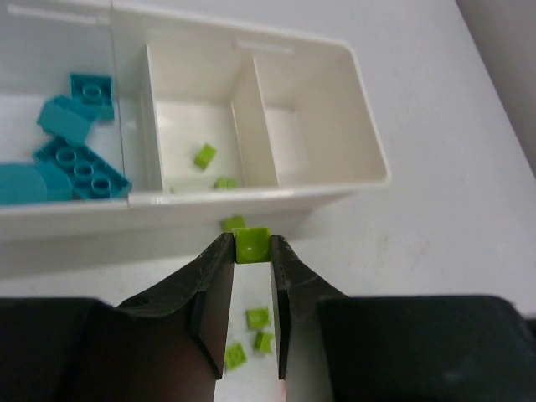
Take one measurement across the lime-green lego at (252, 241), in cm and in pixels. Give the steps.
Real size ≈ 1.6 cm
Edge pixels: (252, 228), (252, 262)
Size in the image = 262 - 228 = 34 px
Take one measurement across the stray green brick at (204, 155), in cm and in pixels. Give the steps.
Real size ≈ 2.2 cm
Edge pixels: (198, 166), (211, 146)
Size in the image = √((211 - 198)² + (166 - 146)²) = 24 px
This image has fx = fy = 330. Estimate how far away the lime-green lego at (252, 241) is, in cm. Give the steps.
Distance = focal length × real size / size in the image = 330 × 1.6 / 34 = 15.5 cm
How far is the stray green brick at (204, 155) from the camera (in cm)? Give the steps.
Distance = focal length × real size / size in the image = 330 × 2.2 / 24 = 30.3 cm
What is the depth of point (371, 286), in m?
0.340
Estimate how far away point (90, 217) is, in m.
0.192
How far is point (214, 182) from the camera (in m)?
0.301
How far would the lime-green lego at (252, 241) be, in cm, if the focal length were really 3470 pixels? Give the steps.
Distance = focal length × real size / size in the image = 3470 × 1.6 / 34 = 163.3 cm
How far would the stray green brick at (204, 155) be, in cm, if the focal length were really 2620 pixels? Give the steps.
Distance = focal length × real size / size in the image = 2620 × 2.2 / 24 = 240.2 cm
